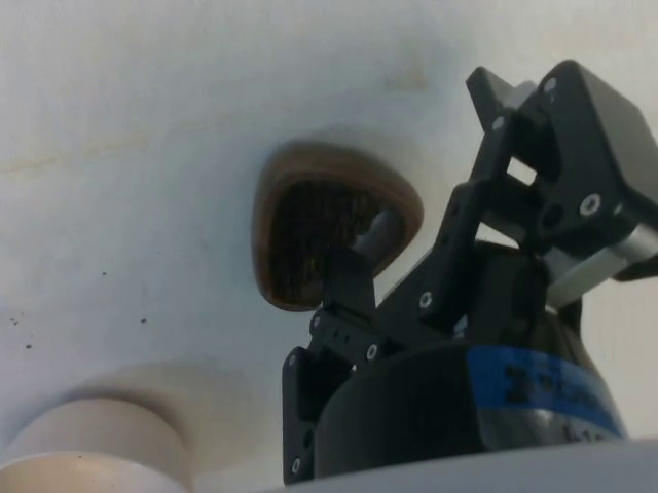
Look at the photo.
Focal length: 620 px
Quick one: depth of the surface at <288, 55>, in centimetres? 25.0
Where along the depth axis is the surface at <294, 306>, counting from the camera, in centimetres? 31.8
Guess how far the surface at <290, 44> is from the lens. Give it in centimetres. 24.7
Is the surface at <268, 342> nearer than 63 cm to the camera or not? Yes.
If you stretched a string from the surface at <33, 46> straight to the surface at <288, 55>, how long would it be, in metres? 0.098
